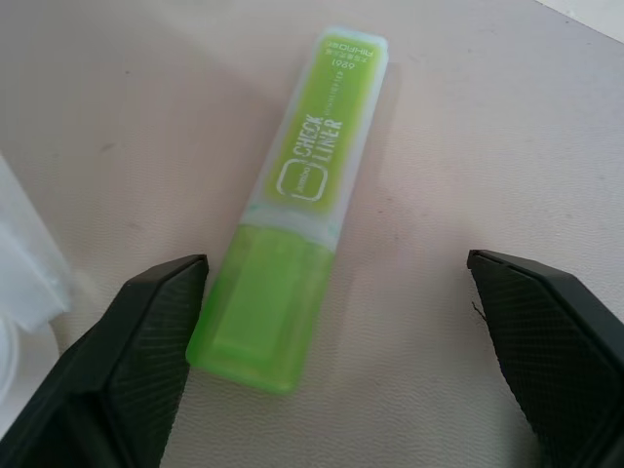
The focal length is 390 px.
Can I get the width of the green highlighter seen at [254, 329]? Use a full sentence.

The physical width of the green highlighter seen at [254, 329] comes out to 2.4 cm.

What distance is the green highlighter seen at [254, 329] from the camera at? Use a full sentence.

The depth of the green highlighter seen at [254, 329] is 8.1 cm.

